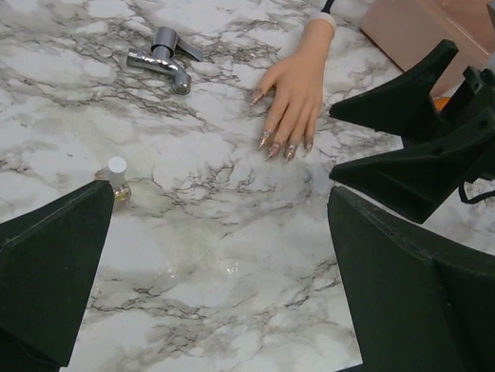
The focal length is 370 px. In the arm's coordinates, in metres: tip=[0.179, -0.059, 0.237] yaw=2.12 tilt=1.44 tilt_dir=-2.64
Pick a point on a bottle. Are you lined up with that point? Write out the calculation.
Bottle: at (114, 172)
Spot straight below the gripper: (139, 296)
Error right in the image ≈ -0.041 m
Error up in the image ≈ 0.081 m
Image right, in the arm's axes = (cos(yaw), sin(yaw)) = (cos(2.12), sin(2.12)) = (-0.522, 0.853)
Image up, in the arm's axes = (-sin(yaw), cos(yaw)) = (-0.853, -0.522)
Move = error right * image right + error up * image up = -0.041 * (-0.522, 0.853) + 0.081 * (-0.853, -0.522) = (-0.048, -0.077) m
Goal = tip + move = (0.179, -0.059) + (-0.048, -0.077) = (0.131, -0.136) m
Length of the move = sqrt((-0.048)^2 + (-0.077)^2) = 0.091 m
Lined up (within 0.02 m)? 0.091 >= 0.02, so no
